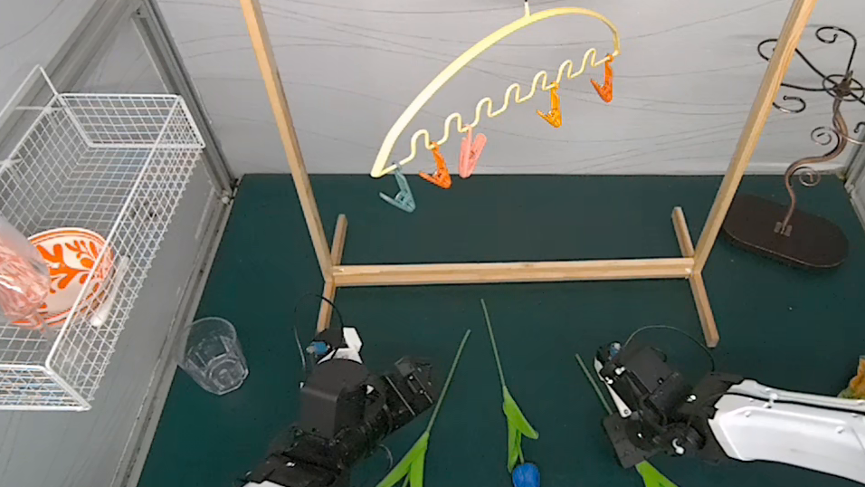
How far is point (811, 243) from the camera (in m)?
1.131
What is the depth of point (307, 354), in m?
0.779
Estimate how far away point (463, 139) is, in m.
0.788
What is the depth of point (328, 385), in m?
0.667
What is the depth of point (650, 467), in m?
0.884
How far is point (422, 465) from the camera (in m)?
0.881
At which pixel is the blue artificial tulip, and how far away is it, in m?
(527, 480), 0.853 m
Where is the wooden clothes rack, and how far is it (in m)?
(337, 271), 1.063 m
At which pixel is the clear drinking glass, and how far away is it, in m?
(213, 357), 0.982 m
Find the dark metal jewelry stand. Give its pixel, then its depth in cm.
(764, 225), 114.5 cm
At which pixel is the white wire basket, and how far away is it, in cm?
(126, 165), 81.0 cm
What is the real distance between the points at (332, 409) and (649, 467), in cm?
45.0
